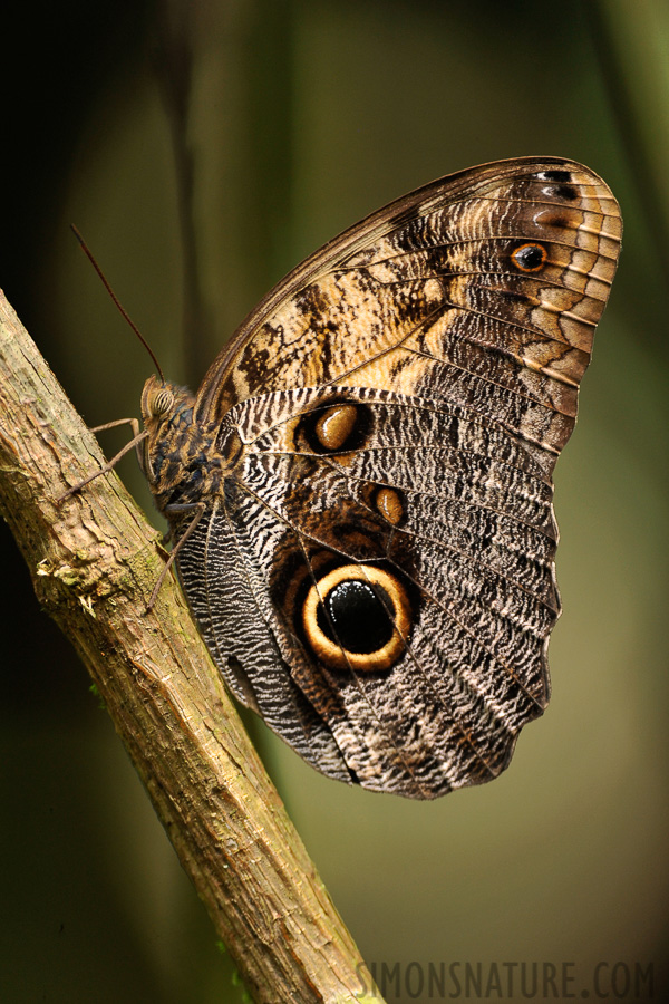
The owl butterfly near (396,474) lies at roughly 0.112m from the camera.
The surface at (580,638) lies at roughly 0.155m from the camera.
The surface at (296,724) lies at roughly 0.114m from the camera.
